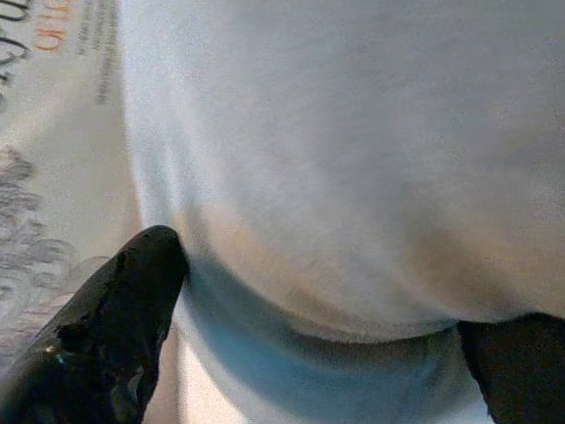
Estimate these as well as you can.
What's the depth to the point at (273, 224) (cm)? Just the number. 7.3
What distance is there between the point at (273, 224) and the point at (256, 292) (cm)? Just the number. 1.9
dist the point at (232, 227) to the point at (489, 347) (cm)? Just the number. 5.4
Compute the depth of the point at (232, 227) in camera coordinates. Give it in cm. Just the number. 8.1
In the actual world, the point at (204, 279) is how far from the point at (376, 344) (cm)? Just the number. 4.1
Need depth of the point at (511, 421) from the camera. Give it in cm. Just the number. 7.1
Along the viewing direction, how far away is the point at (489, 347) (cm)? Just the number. 7.5
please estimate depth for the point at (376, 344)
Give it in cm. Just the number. 8.2
